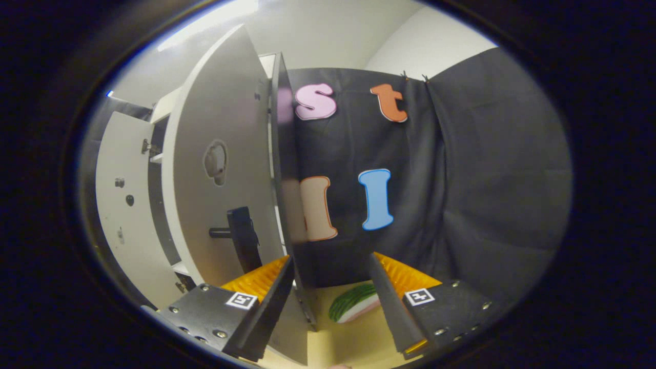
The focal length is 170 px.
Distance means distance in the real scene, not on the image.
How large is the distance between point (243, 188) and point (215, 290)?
0.603ft

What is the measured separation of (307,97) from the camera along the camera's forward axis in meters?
0.677

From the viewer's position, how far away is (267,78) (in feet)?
1.016

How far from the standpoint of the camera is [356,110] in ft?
2.309

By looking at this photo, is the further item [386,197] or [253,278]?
[386,197]

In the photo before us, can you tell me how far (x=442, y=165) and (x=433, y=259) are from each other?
687 mm

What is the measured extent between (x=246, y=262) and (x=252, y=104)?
0.290m

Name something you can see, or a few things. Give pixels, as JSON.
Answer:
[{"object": "dark handle", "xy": [240, 238]}]

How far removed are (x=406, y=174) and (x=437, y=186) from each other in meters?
0.215

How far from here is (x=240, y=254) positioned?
10.6cm

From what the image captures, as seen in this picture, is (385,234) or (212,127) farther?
(385,234)

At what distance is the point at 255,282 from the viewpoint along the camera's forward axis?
91mm

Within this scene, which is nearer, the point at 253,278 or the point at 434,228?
the point at 253,278

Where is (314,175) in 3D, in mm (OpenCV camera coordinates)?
(-60, -66, 708)

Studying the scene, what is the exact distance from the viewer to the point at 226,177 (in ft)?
0.579

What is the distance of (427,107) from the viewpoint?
0.724m

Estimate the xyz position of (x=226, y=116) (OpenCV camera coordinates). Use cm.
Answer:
(-13.5, -10.9, 16.6)

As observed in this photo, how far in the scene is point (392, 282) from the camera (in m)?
0.088
